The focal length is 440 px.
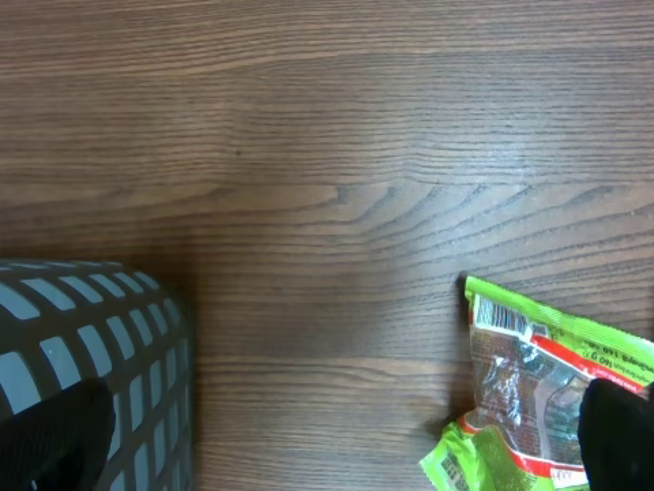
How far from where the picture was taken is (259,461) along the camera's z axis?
33.1 cm

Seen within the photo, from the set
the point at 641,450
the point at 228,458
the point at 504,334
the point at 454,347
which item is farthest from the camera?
the point at 228,458

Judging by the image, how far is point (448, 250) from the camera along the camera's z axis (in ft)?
1.007

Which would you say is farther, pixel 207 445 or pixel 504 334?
pixel 207 445

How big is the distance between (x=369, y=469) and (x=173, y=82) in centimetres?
31.4

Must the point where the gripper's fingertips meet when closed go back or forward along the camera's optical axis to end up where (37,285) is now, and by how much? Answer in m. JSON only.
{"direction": "forward", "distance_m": 0.090}

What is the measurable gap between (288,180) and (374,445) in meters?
0.202

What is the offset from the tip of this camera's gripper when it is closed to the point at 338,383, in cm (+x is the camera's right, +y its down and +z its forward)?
(0.7, 6.6, 22.6)

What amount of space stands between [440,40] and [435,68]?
1.9 cm

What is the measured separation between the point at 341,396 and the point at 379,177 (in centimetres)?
15.9

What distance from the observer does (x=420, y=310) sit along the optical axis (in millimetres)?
312

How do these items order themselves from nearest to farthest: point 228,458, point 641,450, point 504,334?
point 641,450 → point 504,334 → point 228,458

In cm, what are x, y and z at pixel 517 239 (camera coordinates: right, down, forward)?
(13.2, -0.4, 30.2)

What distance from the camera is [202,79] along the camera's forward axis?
314 mm

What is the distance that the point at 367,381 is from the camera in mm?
319

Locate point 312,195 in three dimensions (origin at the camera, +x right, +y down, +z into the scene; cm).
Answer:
(-1.0, -3.5, 31.3)

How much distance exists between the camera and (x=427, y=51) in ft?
0.981

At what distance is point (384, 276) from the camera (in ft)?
1.025

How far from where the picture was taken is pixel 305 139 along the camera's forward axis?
311mm

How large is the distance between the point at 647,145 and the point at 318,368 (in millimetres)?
275

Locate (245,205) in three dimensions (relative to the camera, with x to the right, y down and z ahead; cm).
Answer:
(-5.8, -2.9, 31.8)

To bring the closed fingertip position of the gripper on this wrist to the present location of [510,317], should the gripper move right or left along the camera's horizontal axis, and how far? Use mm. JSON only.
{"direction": "right", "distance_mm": 114}

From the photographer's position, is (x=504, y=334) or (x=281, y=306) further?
(x=281, y=306)

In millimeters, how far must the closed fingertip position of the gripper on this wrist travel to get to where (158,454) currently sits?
177

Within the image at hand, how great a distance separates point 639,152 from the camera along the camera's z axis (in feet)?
0.954

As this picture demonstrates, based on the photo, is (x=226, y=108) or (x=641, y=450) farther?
(x=226, y=108)

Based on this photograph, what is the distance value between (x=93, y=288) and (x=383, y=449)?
0.227 metres
